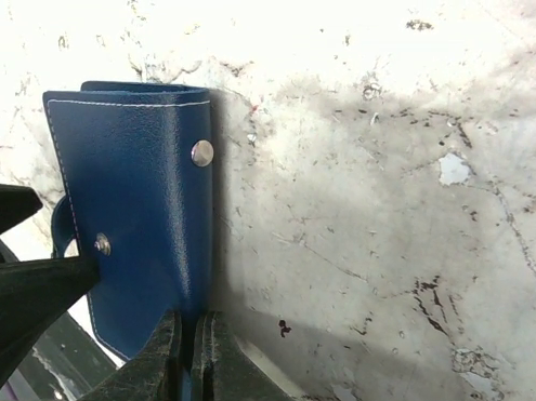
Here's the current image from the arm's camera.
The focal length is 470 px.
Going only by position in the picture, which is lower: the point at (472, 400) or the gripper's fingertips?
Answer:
the point at (472, 400)
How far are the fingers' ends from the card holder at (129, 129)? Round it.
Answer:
roughly 6 cm
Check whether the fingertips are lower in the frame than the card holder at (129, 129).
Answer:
yes
